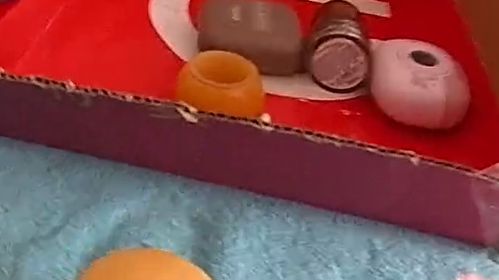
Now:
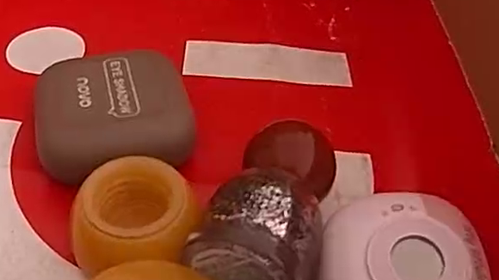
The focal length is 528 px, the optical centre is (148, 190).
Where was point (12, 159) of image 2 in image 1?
[186, 12]
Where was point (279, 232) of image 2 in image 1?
[352, 34]
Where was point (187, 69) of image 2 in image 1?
out of view
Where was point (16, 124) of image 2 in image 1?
out of view
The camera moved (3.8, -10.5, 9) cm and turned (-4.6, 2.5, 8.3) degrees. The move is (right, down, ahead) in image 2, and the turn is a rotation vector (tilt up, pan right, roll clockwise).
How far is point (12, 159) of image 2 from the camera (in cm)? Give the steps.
In image 1: (186, 12)
Lens distortion: too large to triangulate
Depth ≈ 16.7 cm
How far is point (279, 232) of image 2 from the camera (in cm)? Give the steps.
In image 1: (352, 34)
Lens distortion: too large to triangulate
Depth ≈ 11.7 cm
